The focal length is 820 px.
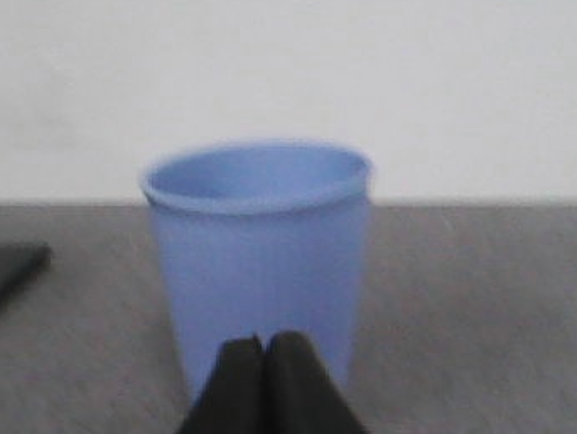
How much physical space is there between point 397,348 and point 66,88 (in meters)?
0.322

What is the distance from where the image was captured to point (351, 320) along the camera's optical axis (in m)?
0.272

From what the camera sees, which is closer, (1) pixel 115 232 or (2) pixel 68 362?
(2) pixel 68 362

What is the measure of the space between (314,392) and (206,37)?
489 millimetres

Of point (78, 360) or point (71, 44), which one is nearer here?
point (78, 360)

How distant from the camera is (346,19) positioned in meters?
0.542

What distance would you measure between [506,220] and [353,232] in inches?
11.43

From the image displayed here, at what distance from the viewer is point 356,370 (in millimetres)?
362

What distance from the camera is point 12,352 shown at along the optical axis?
395 mm

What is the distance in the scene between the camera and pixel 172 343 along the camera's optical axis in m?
0.394

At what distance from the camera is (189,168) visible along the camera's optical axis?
310mm

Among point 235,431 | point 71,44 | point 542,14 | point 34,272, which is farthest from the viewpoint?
point 71,44

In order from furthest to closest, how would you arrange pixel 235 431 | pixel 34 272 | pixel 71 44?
pixel 71 44, pixel 34 272, pixel 235 431

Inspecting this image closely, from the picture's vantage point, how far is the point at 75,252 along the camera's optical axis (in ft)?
1.663

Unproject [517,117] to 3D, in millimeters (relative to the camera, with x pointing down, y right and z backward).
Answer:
(-66, 152, -550)

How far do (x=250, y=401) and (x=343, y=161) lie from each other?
211 millimetres

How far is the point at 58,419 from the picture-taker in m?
0.339

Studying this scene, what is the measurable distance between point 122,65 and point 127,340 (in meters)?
0.238

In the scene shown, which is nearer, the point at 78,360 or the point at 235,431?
the point at 235,431

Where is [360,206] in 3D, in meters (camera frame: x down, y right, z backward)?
(-0.003, 0.022, -0.253)

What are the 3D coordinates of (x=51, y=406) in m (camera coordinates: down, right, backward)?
(0.079, -0.099, -0.349)

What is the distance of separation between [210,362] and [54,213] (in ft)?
1.148

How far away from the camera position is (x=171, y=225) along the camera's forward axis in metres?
0.245
